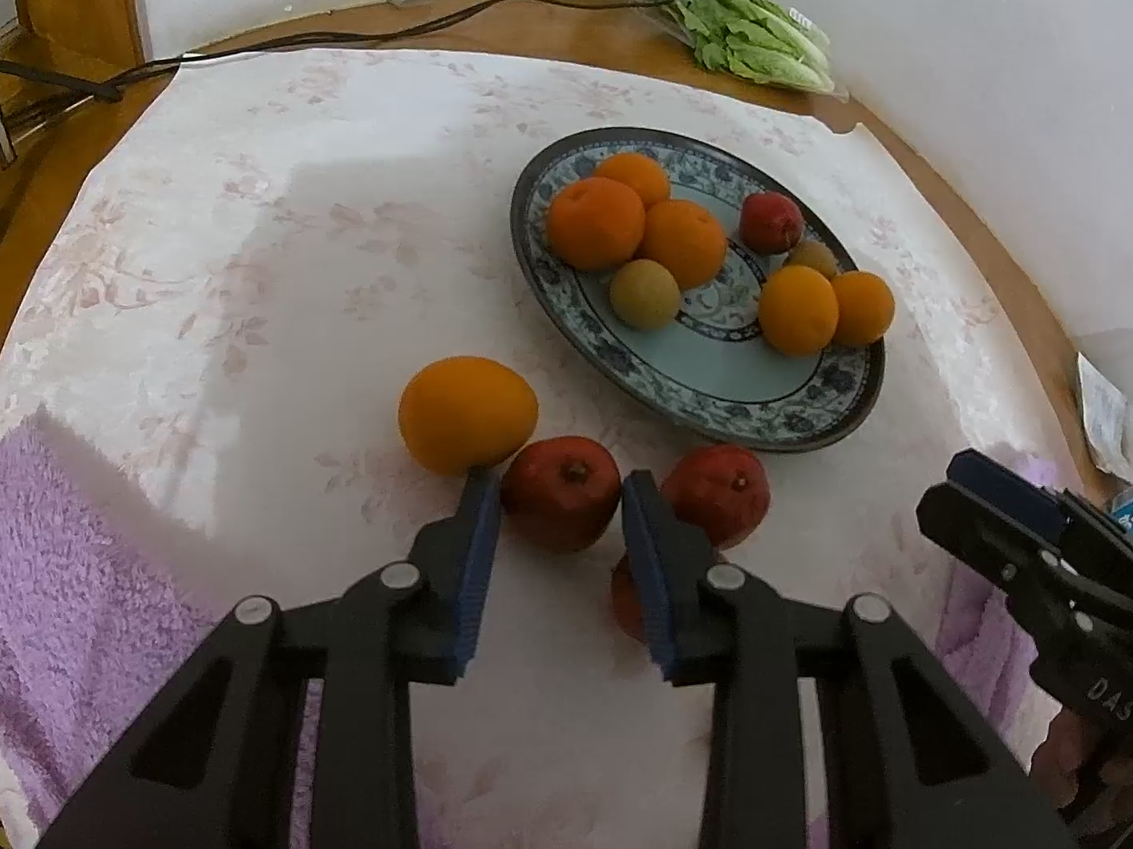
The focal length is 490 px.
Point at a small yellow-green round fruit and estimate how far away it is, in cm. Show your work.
Position in the image: (645, 299)
Opposite edges: (628, 263), (660, 327)
Apparent size = sqrt((660 - 628)**2 + (327 - 263)**2) = 72 px
Physical size ~ 2.5 cm
Depth = focal length * physical size / apparent size = 490 * 2.5 / 72 = 17.0 cm
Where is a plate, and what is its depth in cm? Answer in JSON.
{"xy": [707, 371], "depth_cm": 17.4}
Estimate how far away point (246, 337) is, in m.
0.14
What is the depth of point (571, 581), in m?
0.13
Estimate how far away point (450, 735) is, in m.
0.10
